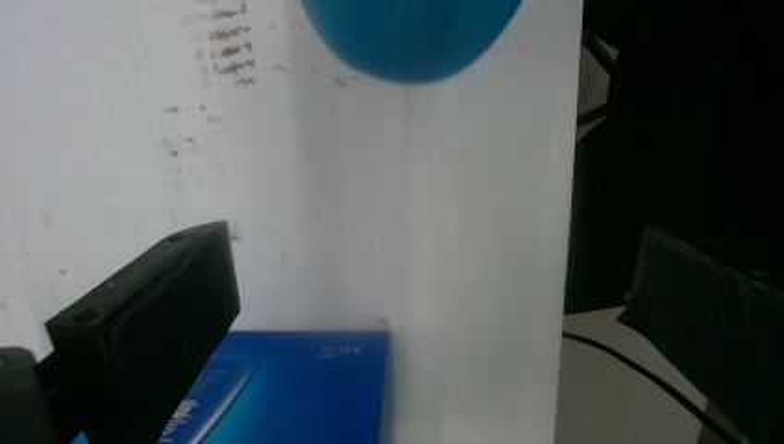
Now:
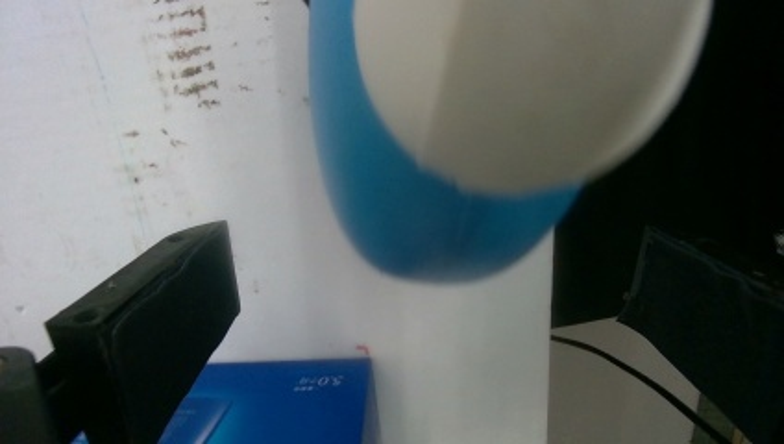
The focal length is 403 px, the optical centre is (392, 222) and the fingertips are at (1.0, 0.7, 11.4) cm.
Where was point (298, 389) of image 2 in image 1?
[321, 356]
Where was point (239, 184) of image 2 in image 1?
[270, 159]
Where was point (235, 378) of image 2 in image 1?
[262, 341]
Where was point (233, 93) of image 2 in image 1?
[269, 72]
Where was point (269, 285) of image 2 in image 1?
[294, 257]
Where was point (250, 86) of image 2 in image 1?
[285, 66]
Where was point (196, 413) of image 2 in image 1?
[226, 373]
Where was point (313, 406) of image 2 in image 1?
[335, 371]
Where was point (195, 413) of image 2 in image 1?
[224, 373]
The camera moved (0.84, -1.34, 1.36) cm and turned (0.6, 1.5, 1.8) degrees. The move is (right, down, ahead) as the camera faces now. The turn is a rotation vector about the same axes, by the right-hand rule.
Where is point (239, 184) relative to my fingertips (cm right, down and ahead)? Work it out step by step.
In image 1: (270, 159)
Lens distortion: small
With the camera's turn undone = (270, 159) rotated by (-0.6, -1.5, -1.8) degrees = (257, 167)
Shift in x = 257 - 239 = 18 px
Pixels from centre = 257 - 392 = -135 px
Depth = (focal length · move right - pixels from centre · move ahead) / shift = (403 · 0.84 - (-135) · 1.36) / 18 = (338.52 - (-183.6)) / 18 = 522.12 / 18 = 29.0 cm
Right of the camera = (x - centre x) · depth / focal length = (239 - 392) · 29.0 / 403 = -11.0 cm
Down from the camera = (y - centre y) · depth / focal length = (184 - 222) · 29.0 / 403 = -2.7 cm
Offset = (right, down, depth) - fingertips = (-11.0, -2.7, 29.0) - (1.0, 0.7, 11.4) = (-12.0, -3.4, 17.6) cm
Between the fingers? no
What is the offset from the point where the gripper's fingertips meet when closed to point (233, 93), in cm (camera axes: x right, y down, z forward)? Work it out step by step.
In image 1: (269, 72)
Lens distortion: small
With the camera's turn undone = (269, 72) rotated by (-0.6, -1.5, -1.8) degrees = (253, 80)
Shift in x = 253 - 233 = 20 px
Pixels from centre = 253 - 392 = -139 px
Depth = (focal length · move right - pixels from centre · move ahead) / shift = (403 · 0.84 - (-139) · 1.36) / 20 = (338.52 - (-189.04)) / 20 = 527.56 / 20 = 26.4 cm
Right of the camera = (x - centre x) · depth / focal length = (233 - 392) · 26.4 / 403 = -10.4 cm
Down from the camera = (y - centre y) · depth / focal length = (93 - 222) · 26.4 / 403 = -8.5 cm
Offset = (right, down, depth) - fingertips = (-10.4, -8.5, 26.4) - (1.0, 0.7, 11.4) = (-11.4, -9.2, 15.0) cm
Between the fingers? no
